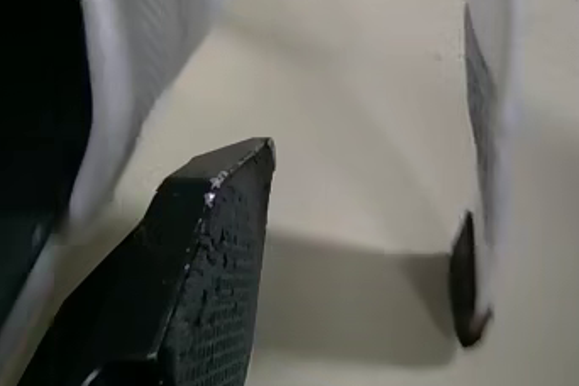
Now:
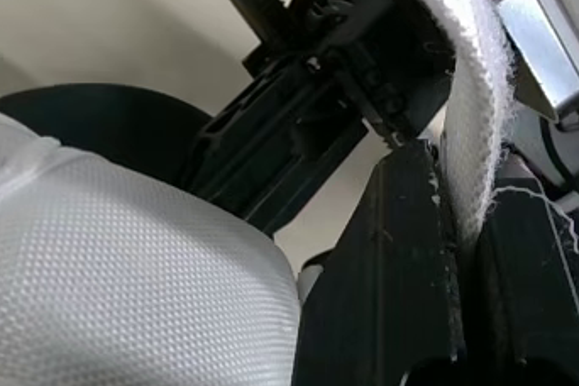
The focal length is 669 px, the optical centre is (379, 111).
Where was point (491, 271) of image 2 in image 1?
on the gripper
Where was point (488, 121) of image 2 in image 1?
moved
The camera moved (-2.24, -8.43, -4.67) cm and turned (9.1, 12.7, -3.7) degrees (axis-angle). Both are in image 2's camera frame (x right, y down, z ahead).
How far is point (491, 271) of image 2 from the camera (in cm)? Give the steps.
Match in image 1: it moves with the camera, so can't triangulate
Depth: about 6.5 cm
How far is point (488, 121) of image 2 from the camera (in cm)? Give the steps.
Match in image 1: it moved, so can't triangulate
Depth: about 7.0 cm
